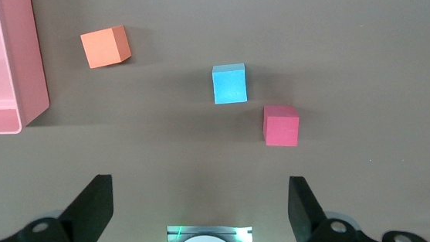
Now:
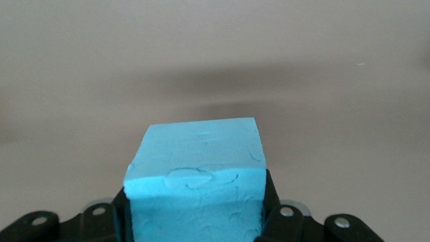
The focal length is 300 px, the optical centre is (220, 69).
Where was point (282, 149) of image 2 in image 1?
[312, 73]
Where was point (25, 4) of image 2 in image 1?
out of view
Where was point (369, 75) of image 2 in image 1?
[365, 32]
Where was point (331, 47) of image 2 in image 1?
[344, 15]
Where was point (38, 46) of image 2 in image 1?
[179, 8]
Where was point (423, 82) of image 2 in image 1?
[396, 38]
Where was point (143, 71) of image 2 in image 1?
[237, 24]
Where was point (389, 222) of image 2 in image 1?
[372, 121]
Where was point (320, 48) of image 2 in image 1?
[338, 15]
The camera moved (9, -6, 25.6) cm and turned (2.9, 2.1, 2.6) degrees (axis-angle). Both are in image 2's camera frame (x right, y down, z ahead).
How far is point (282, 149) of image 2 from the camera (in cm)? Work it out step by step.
Same point in image 1: (312, 73)
Lens distortion: small
With the camera's turn undone = (312, 73) rotated by (-2.9, -2.1, -2.6) degrees = (301, 84)
Disparity in y = 84 − 149 = -65 px
Pixels from centre = 84 − 69 = 15 px
Depth = (focal length × move down − pixels from centre × move ahead) / disparity = (300 × (-6) − 15 × 25.6) / (-65) = (-1800 − 384) / (-65) = -2184 / (-65) = 33.6 cm
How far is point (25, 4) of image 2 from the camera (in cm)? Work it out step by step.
Same point in image 1: out of view, so can't triangulate
Depth ≈ 30.6 cm
